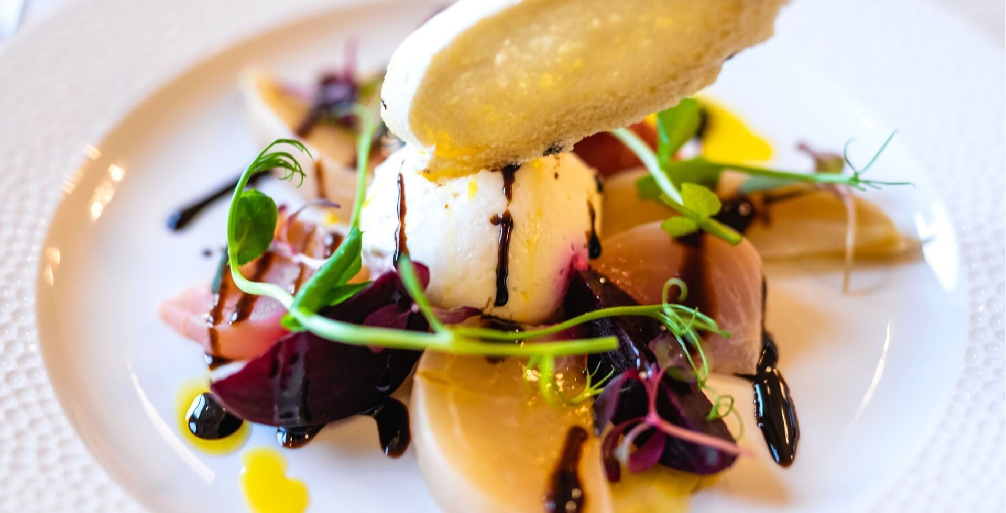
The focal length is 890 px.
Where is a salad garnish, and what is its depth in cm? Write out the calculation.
Pixel: (704, 173)
Opposite edges: (614, 134), (912, 185)
Size in pixels = sqrt((912 - 614)^2 + (185 - 134)^2) = 302 px
True size ≈ 7.4 cm
Depth = focal length * true size / size in pixels = 890 * 7.4 / 302 = 21.8 cm
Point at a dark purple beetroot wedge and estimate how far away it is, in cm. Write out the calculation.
Pixel: (327, 364)
Opposite edges: (237, 414), (419, 314)
Size in pixels = sqrt((419 - 237)^2 + (414 - 314)^2) = 208 px
True size ≈ 4.0 cm
Depth = focal length * true size / size in pixels = 890 * 4.0 / 208 = 17.1 cm
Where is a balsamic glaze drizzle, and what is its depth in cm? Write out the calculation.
Pixel: (504, 236)
Opposite edges: (500, 306), (510, 164)
Size in pixels = sqrt((510 - 500)^2 + (306 - 164)^2) = 142 px
True size ≈ 2.9 cm
Depth = focal length * true size / size in pixels = 890 * 2.9 / 142 = 18.2 cm
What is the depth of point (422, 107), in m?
0.158
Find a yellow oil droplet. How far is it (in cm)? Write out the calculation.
Pixel: (195, 441)
Opposite edges: (178, 388), (231, 452)
Size in pixels = sqrt((231 - 178)^2 + (452 - 388)^2) = 83 px
True size ≈ 1.7 cm
Depth = focal length * true size / size in pixels = 890 * 1.7 / 83 = 18.2 cm
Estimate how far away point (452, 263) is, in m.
0.182
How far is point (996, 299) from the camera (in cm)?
19.0
